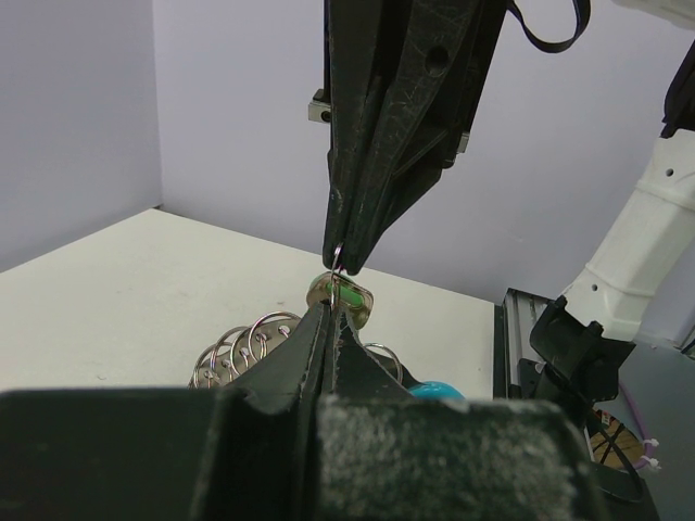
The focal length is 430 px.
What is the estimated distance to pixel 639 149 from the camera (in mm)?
629

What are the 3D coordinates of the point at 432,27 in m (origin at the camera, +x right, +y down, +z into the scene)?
(0.029, -0.080, 0.143)

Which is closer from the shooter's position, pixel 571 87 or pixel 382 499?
pixel 382 499

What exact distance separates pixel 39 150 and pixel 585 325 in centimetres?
77.0

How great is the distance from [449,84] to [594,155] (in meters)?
0.599

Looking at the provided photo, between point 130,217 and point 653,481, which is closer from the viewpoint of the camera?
point 653,481

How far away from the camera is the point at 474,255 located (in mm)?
774

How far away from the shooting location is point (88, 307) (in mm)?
574

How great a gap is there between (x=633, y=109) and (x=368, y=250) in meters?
0.646

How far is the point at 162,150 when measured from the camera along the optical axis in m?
0.880

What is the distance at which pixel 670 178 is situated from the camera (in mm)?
366

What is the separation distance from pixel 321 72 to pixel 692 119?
53.2 cm

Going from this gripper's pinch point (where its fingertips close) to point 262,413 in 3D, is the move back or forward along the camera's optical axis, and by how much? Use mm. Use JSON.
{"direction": "back", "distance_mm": 108}

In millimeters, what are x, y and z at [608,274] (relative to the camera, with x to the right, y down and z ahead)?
(253, 8, 407)

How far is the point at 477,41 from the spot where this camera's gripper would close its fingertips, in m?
0.126

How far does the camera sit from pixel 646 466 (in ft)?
1.521

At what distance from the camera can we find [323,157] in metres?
0.784

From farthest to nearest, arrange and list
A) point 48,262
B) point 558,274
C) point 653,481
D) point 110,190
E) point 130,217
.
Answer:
point 130,217 > point 110,190 > point 558,274 > point 48,262 > point 653,481

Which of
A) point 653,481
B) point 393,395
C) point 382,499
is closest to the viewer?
point 382,499

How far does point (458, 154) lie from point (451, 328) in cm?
28.7

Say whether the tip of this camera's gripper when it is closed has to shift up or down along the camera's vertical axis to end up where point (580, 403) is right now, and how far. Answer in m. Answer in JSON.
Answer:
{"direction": "down", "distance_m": 0.132}

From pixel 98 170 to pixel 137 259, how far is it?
19.1 centimetres

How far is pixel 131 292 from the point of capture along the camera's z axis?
24.34 inches

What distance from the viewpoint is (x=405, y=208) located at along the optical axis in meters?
0.189

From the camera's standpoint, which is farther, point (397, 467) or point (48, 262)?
point (48, 262)

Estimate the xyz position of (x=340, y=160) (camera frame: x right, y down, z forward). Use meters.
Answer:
(-0.002, -0.039, 0.157)

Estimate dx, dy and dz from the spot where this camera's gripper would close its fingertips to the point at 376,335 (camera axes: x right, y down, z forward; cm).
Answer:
(4.9, 8.3, 45.9)
